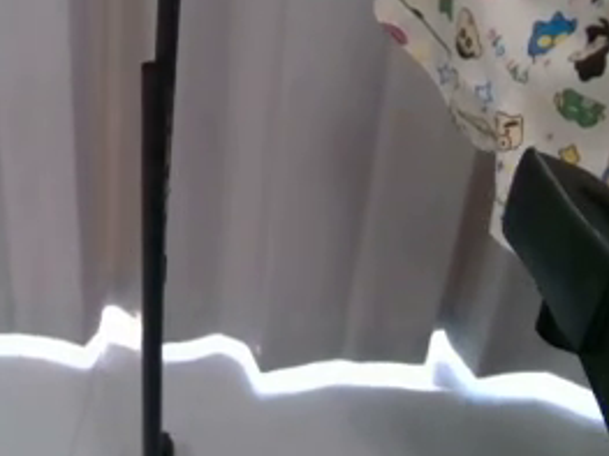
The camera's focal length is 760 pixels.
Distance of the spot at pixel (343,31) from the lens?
About 1.13 meters.

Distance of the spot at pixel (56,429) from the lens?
About 1.22 meters.

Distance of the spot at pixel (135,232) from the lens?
About 1.30 meters.

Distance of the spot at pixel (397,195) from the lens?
About 1.29 meters.

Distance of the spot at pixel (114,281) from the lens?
About 1.37 meters.

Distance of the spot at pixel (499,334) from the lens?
About 1.42 meters.

